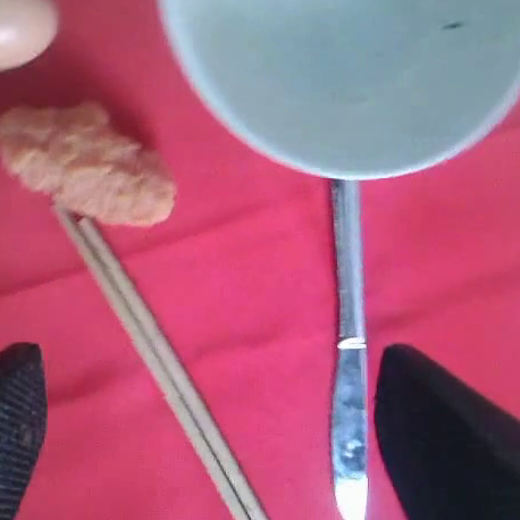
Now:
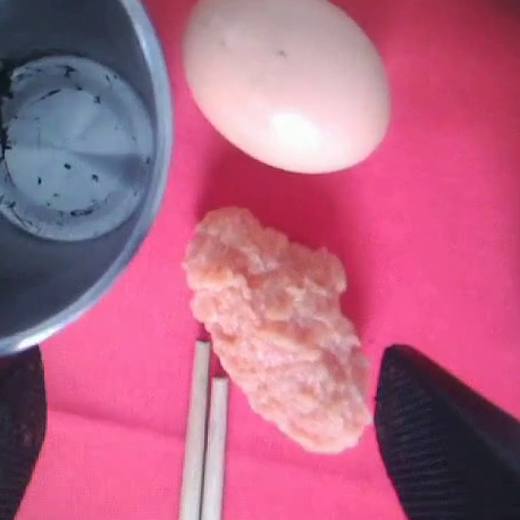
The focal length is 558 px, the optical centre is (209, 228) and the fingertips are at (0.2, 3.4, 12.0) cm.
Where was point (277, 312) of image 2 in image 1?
[68, 155]
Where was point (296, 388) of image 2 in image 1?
[115, 194]
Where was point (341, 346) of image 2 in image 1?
[125, 154]
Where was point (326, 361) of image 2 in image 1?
[119, 167]
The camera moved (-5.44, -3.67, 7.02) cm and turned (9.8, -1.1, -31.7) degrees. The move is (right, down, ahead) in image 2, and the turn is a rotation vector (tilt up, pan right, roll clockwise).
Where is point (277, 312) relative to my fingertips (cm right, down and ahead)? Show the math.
In image 1: (68, 155)
Lens distortion: small
Corrected for the turn = (68, 155) rotated by (-9.8, 1.1, 31.7) degrees = (114, 187)
Disparity in x = 114 - 277 = -163 px
Pixels from centre = 114 - 209 = -95 px
Depth = (focal length * move right - pixels from centre * move ahead) / disparity = (558 * (-5.44) - (-95) * 7.02) / (-163) = (-3035.52 - (-666.9)) / (-163) = -2368.62 / (-163) = 14.5 cm
Right of the camera = (x - centre x) * depth / focal length = (277 - 209) * 14.5 / 558 = 1.8 cm
Down from the camera = (y - centre y) * depth / focal length = (312 - 228) * 14.5 / 558 = 2.2 cm
Offset = (right, down, depth) - fingertips = (1.8, 2.2, 14.5) - (0.2, 3.4, 12.0) = (1.6, -1.2, 2.5) cm
Between the fingers? no
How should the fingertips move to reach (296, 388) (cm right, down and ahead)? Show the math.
In image 1: (115, 194)
Lens distortion: small
Corrected for the turn = (115, 194) rotated by (-9.8, 1.1, 31.7) degrees = (132, 244)
Disparity in x = 132 - 296 = -164 px
Pixels from centre = 132 - 209 = -77 px
Depth = (focal length * move right - pixels from centre * move ahead) / disparity = (558 * (-5.44) - (-77) * 7.02) / (-164) = (-3035.52 - (-540.54)) / (-164) = -2494.98 / (-164) = 15.2 cm
Right of the camera = (x - centre x) * depth / focal length = (296 - 209) * 15.2 / 558 = 2.4 cm
Down from the camera = (y - centre y) * depth / focal length = (388 - 228) * 15.2 / 558 = 4.4 cm
Offset = (right, down, depth) - fingertips = (2.4, 4.4, 15.2) - (0.2, 3.4, 12.0) = (2.2, 1.0, 3.2) cm
Between the fingers? no
